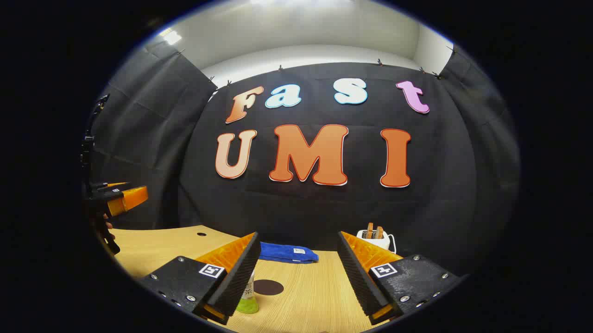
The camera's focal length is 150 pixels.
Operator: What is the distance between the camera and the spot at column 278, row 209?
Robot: Roughly 25.7 inches from the viewpoint.
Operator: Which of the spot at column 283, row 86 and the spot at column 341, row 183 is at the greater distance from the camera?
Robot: The spot at column 283, row 86 is farther.
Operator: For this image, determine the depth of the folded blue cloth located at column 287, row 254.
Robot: Maybe 20.9 inches.
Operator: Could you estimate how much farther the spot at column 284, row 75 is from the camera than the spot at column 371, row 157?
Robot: It's 10.8 inches deeper.
